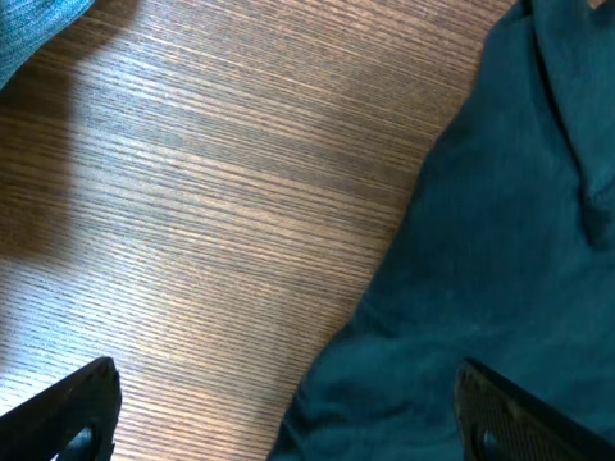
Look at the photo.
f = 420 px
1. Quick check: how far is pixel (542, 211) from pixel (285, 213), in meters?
~0.102 meters.
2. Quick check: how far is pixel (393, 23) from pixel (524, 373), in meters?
~0.155 meters.
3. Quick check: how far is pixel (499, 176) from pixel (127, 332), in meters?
~0.155 meters.
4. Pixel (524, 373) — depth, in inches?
~7.3 inches.
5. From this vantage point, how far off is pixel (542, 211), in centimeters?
~16.8 centimeters.
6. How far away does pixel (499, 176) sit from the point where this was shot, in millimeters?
~163 millimeters.
